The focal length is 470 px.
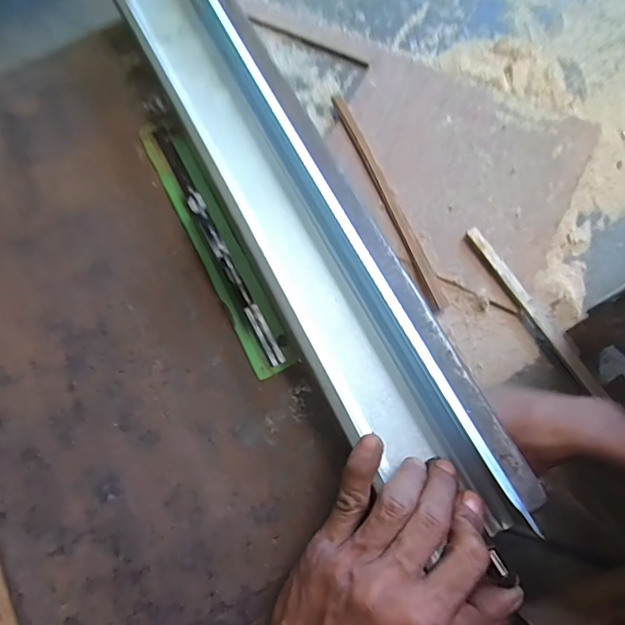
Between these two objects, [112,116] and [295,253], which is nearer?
[295,253]

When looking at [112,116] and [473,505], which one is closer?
[473,505]

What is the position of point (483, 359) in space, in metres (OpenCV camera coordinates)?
(0.204, 0.056, 0.568)

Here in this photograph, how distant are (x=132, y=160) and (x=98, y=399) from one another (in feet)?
0.629

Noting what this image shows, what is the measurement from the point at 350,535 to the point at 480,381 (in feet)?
1.175

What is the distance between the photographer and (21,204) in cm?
36.8

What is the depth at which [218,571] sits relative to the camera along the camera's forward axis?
293 mm

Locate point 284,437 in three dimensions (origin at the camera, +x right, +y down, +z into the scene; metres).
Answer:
(-0.019, 0.085, 0.314)

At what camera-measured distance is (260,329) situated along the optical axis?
13.24 inches

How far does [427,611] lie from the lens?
0.230m

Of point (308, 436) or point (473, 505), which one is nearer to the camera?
point (473, 505)

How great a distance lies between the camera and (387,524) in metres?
0.246

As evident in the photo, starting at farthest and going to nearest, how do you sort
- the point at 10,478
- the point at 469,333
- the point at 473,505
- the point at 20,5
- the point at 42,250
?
the point at 20,5, the point at 469,333, the point at 42,250, the point at 10,478, the point at 473,505

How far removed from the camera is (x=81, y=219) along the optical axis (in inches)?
14.37

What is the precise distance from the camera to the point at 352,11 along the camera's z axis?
717mm

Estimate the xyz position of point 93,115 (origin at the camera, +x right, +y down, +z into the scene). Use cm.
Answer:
(-18.2, -16.4, 38.7)

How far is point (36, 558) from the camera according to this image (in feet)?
0.976

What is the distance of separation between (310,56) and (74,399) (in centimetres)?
58.9

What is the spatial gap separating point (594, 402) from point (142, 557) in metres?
0.348

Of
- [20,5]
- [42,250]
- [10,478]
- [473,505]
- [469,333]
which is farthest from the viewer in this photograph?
[20,5]

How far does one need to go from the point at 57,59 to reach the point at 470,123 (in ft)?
1.633

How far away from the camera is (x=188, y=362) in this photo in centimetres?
33.2

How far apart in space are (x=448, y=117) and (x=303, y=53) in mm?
231
